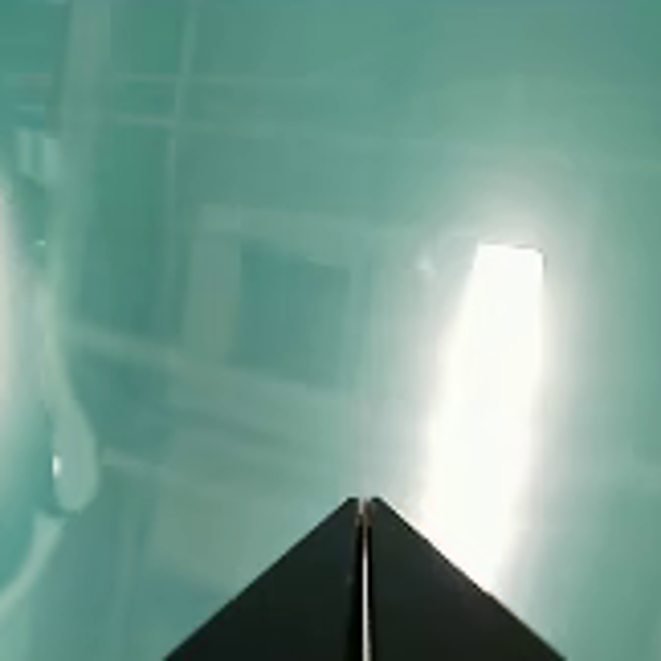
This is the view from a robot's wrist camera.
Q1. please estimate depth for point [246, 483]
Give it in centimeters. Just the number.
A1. 36.0

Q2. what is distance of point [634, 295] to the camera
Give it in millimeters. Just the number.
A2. 295

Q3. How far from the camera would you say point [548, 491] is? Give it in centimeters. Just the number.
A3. 30.5

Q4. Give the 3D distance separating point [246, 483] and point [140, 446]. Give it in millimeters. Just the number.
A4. 53

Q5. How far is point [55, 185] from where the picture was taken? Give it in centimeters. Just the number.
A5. 40.9

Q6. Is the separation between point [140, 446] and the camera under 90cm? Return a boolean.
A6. true

